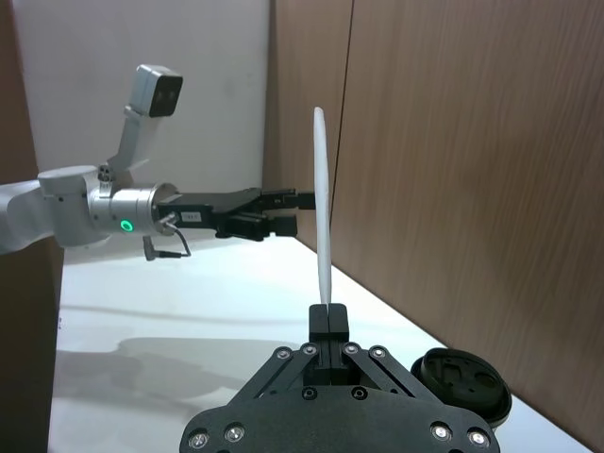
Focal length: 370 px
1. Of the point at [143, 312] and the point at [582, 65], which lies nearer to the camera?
point at [582, 65]
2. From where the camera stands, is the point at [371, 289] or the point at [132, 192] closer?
point at [132, 192]
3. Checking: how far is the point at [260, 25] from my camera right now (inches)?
36.6
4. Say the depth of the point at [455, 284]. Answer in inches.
21.3
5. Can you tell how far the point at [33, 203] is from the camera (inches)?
15.2
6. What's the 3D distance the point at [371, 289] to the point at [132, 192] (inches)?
18.8
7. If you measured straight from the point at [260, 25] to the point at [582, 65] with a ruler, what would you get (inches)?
30.1
